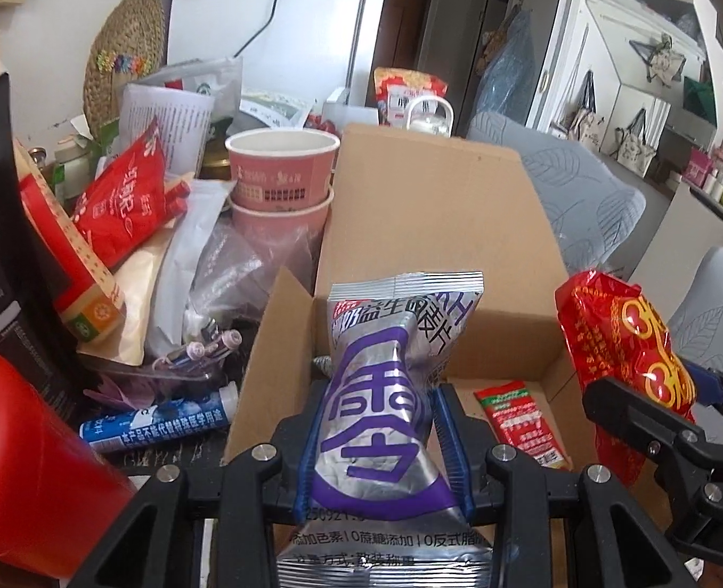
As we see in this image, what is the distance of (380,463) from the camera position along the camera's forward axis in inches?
2.80

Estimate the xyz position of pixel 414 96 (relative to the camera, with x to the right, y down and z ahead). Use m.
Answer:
(0.107, -0.424, 0.604)

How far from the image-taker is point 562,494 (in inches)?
2.32

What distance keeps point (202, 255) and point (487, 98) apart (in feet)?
6.529

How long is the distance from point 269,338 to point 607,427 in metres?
0.154

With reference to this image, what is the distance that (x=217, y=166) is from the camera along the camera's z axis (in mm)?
309

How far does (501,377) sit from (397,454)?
250mm

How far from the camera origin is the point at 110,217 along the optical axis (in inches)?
9.22

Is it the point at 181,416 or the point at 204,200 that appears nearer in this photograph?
the point at 181,416

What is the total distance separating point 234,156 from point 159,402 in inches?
7.44

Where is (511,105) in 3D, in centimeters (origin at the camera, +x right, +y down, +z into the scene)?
(84.6, -110.5, 152.1)

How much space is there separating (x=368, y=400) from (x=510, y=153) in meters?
0.398

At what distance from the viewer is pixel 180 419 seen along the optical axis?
0.653ft

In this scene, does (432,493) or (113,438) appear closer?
(432,493)

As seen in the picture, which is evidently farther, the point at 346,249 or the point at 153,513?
the point at 346,249

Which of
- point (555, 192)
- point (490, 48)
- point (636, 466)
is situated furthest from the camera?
point (490, 48)

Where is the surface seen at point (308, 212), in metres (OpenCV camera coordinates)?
(-0.038, -0.058, 0.228)

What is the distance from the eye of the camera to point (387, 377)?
0.087 meters

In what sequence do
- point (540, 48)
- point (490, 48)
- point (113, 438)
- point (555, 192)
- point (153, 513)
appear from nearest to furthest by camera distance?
point (153, 513)
point (113, 438)
point (555, 192)
point (540, 48)
point (490, 48)

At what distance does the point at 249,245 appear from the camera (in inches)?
7.49

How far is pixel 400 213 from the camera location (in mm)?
276

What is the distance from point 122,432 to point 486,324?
0.294 m

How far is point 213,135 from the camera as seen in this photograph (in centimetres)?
32.0
